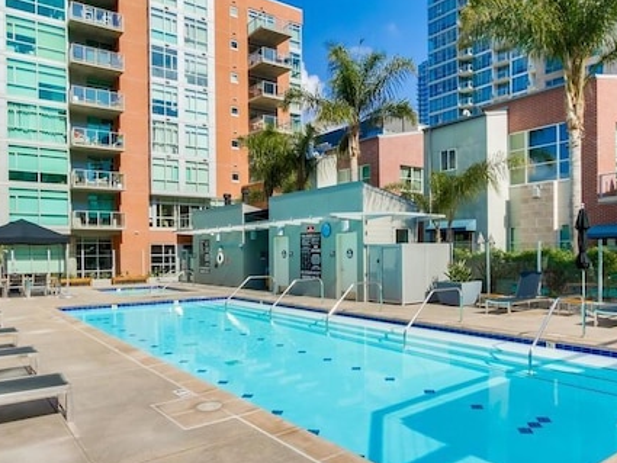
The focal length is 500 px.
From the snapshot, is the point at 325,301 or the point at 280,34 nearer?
the point at 325,301

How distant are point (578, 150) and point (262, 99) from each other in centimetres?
3146

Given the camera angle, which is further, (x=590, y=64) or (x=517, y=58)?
(x=517, y=58)

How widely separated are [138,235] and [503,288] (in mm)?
26404

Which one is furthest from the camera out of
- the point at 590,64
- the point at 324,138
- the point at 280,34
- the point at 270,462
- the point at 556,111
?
the point at 280,34

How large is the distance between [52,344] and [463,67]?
78942 millimetres

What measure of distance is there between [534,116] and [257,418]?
68.4 ft

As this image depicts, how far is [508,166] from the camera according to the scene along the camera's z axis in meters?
22.2

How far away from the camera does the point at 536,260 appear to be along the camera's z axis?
598 inches

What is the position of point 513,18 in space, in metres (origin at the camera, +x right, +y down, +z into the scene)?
(5.92, -6.14, 14.94)

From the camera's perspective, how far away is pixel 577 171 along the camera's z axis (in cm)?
1504

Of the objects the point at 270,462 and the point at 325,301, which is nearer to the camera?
the point at 270,462

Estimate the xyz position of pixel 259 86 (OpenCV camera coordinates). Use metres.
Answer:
(-4.16, -12.12, 42.96)

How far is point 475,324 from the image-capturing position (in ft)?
37.4

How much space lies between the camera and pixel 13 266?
30518 millimetres

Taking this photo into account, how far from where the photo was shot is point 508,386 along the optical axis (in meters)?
7.71

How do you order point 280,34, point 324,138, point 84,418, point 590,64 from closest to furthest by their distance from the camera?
point 84,418 < point 590,64 < point 324,138 < point 280,34

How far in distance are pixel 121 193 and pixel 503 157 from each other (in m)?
25.1

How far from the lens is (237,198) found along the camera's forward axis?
4071 centimetres

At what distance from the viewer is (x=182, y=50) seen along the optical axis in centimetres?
3904

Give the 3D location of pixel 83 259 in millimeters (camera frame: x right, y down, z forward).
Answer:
(-15197, 1899, 33847)

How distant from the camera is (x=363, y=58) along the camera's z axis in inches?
862

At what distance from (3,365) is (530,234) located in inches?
782
